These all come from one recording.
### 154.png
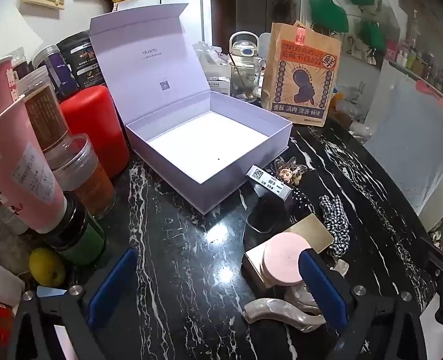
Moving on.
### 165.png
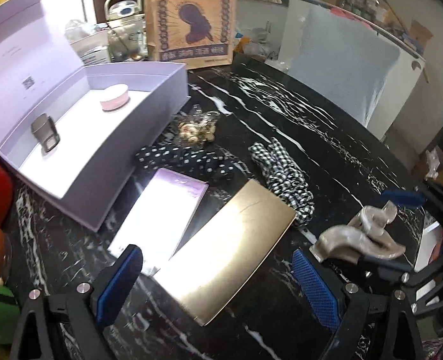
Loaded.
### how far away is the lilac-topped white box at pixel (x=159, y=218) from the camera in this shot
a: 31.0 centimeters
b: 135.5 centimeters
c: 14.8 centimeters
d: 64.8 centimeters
c: 14.8 centimeters

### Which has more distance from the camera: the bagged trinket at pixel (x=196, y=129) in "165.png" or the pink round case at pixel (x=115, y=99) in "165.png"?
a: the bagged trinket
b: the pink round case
b: the pink round case

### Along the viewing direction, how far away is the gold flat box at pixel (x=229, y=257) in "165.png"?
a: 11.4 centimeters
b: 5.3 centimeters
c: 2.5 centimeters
a: 11.4 centimeters

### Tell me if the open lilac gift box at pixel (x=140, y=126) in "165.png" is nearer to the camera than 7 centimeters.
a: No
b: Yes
a: No

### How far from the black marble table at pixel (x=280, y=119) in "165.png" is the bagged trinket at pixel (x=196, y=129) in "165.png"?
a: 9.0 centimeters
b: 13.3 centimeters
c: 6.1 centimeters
b: 13.3 centimeters

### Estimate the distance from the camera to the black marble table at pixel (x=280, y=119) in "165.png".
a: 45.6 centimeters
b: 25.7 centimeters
b: 25.7 centimeters

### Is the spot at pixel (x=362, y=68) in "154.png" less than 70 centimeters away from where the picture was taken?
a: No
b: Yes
a: No

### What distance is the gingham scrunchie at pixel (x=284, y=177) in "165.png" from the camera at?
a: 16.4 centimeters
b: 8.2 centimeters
a: 16.4 centimeters

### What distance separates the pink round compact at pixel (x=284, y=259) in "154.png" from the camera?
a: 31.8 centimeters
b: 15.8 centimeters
b: 15.8 centimeters

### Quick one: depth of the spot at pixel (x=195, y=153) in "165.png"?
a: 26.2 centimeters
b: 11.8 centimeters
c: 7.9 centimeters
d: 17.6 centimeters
d: 17.6 centimeters

